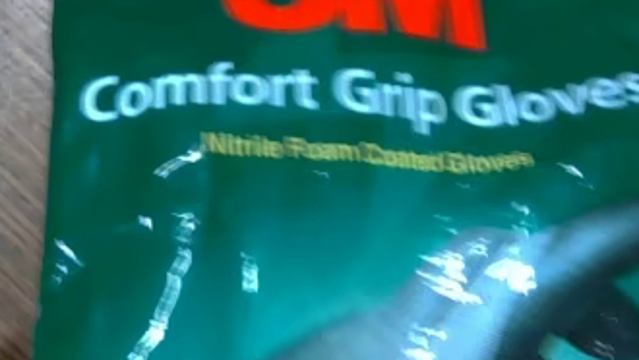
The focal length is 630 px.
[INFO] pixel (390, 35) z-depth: 0.143 m
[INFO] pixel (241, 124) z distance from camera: 0.125 m
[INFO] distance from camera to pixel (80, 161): 0.120 m
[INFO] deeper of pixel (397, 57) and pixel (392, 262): pixel (397, 57)
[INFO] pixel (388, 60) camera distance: 0.140 m
